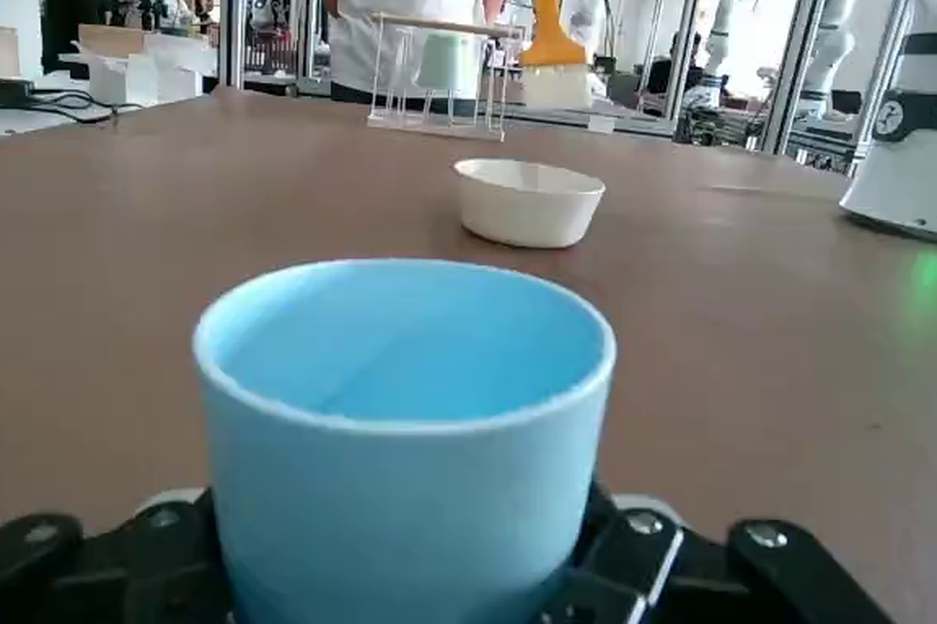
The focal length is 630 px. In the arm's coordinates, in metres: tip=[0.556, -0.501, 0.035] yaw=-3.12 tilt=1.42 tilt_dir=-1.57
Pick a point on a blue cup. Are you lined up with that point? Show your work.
Blue cup: pixel (406, 408)
Going straight down, the gripper lands at: (405, 573)
Error right in the image ~ -0.003 m
Error up in the image ~ -0.012 m, ignoring height (the point only appears above the landing spot because of the viewpoint)
Image right, in the arm's axes = (cos(yaw), sin(yaw)) = (cos(-3.12), sin(-3.12)) = (-1.000, -0.022)
Image up, in the arm's axes = (-sin(yaw), cos(yaw)) = (0.022, -1.000)
Move = error right * image right + error up * image up = -0.003 * (-1.000, -0.022) + (-0.012) * (0.022, -1.000) = (0.003, 0.012) m
Goal = tip + move = (0.556, -0.501) + (0.003, 0.012) = (0.559, -0.489) m
Length of the move = sqrt(0.003**2 + 0.012**2) = 0.012 m
Lined up (within 0.02 m)? 0.012 < 0.02, so yes
